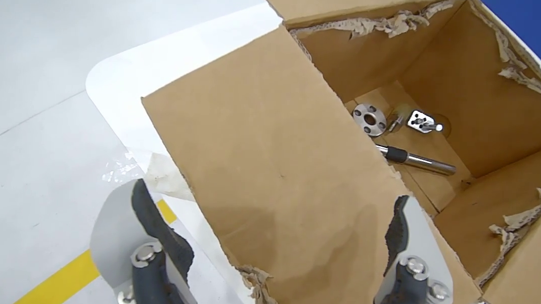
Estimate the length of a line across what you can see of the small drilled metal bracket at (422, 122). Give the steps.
Real size ≈ 5.3 cm
Opposite edges: (410, 116), (439, 131)
Size in pixels = √((439 − 410)² + (131 − 116)²) = 33 px
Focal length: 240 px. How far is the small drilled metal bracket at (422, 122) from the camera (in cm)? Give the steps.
Depth = focal length × real size ÷ size in pixels = 240 × 5.3 ÷ 33 = 38.5 cm
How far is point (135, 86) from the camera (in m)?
0.318
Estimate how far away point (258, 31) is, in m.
0.401
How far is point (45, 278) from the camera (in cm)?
73.7
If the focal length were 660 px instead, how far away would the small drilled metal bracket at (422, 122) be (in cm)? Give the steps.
Depth = focal length × real size ÷ size in pixels = 660 × 5.3 ÷ 33 = 106.0 cm
